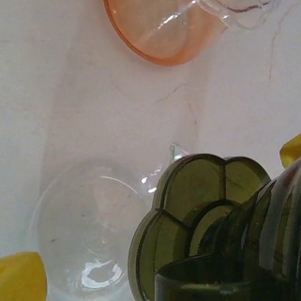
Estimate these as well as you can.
### I'm trying to figure out how much farther back the spot at (276,172) is than the orange cup located at (152,12). Any idea? Use millimeters.
The spot at (276,172) is farther by 95 mm.

### From where the camera sits, does the spot at (220,233) lie nearer than the spot at (193,78)? (Y/N)
Y.

### Depth reading at the dripper located at (241,228)? Use millimeters.
Somewhere near 120 mm.

### Is the spot at (192,71) at less than 160 mm from the camera? (Y/N)
N.

